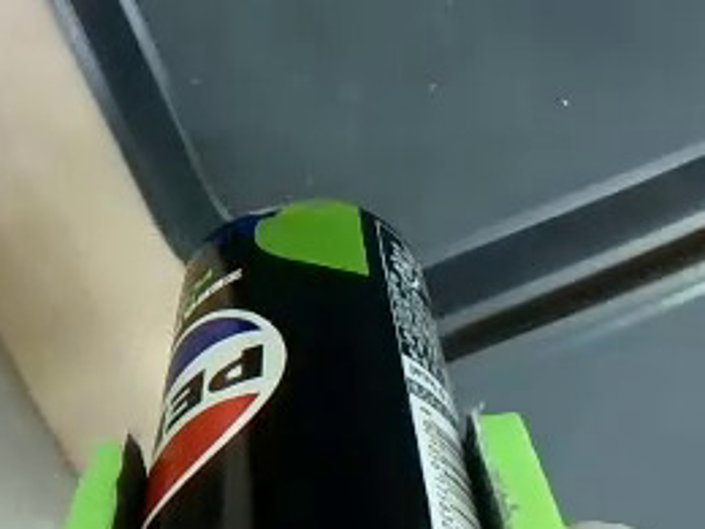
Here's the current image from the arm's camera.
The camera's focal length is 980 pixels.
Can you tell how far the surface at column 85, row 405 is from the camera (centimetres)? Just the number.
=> 27.8
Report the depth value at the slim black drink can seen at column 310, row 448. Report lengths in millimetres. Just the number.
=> 125
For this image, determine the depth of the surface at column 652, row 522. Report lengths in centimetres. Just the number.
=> 31.4
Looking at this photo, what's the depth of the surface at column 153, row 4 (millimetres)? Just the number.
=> 230
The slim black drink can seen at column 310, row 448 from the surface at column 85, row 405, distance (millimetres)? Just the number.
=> 170
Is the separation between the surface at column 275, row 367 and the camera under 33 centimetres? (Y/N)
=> Y
